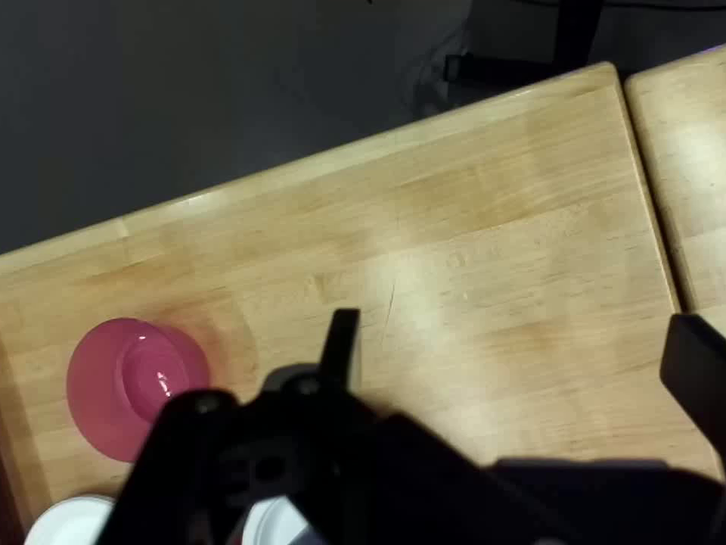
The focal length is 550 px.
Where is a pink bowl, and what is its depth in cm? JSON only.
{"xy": [138, 362], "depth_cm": 49.7}
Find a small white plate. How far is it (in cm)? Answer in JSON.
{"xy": [71, 521], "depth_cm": 50.2}
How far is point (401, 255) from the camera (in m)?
0.448
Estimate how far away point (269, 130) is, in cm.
135.0
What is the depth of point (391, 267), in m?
0.449
